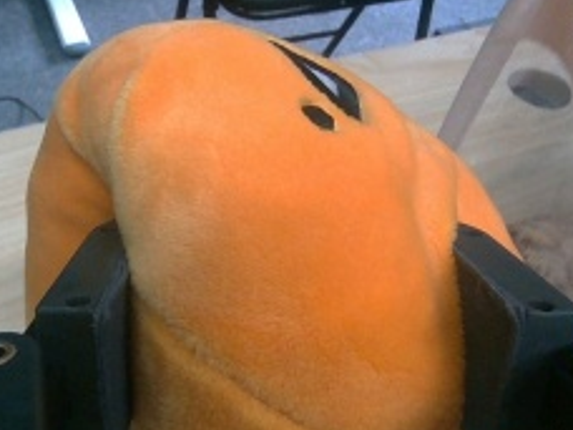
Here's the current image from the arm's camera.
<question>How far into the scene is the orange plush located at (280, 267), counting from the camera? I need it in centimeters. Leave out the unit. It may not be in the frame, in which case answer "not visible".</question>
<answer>8</answer>
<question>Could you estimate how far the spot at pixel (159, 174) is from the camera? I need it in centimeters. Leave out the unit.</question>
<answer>8</answer>
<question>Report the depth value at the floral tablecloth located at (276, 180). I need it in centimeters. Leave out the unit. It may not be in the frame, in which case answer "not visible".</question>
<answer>not visible</answer>
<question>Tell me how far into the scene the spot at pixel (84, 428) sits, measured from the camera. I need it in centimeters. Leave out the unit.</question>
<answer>7</answer>
